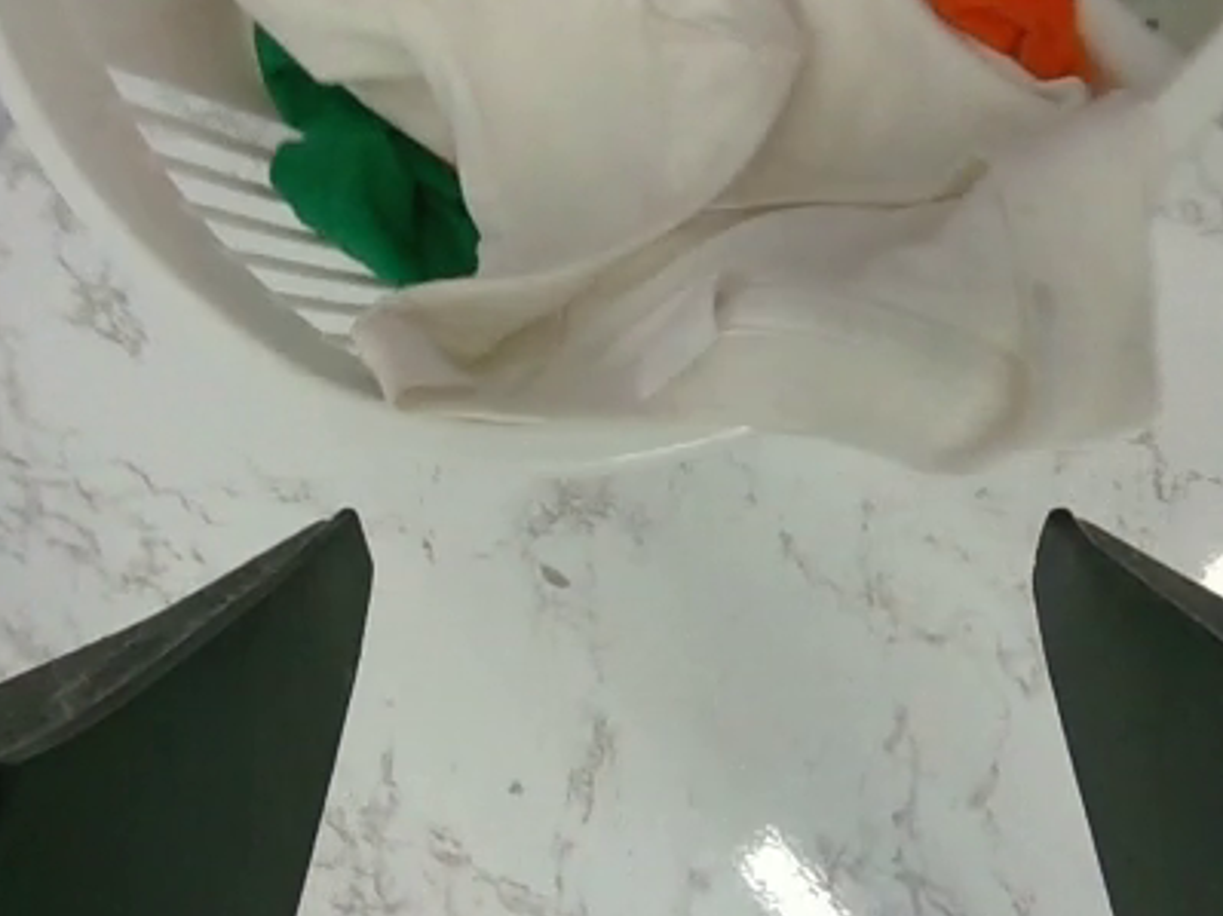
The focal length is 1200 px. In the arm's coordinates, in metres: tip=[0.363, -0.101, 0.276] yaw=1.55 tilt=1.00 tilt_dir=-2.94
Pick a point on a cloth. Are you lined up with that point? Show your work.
Cloth: at (381, 194)
Where the gripper would land, going straight down: (965, 516)
Offset right in the picture ≈ -0.179 m
Offset up in the picture ≈ 0.107 m
Picture right, in the arm's axes = (cos(yaw), sin(yaw)) = (cos(1.55), sin(1.55)) = (0.021, 1.000)
Picture up, in the arm's axes = (-sin(yaw), cos(yaw)) = (-1.000, 0.021)
Move = offset right × picture right + offset up × picture up = -0.179 × (0.021, 1.000) + 0.107 × (-1.000, 0.021) = (-0.111, -0.177) m
Goal = tip + move = (0.363, -0.101) + (-0.111, -0.177) = (0.252, -0.278) m
Length of the move = √((-0.111)² + (-0.177)²) = 0.209 m
Lined up (within 0.02 m)? 0.209 ≥ 0.02, so no
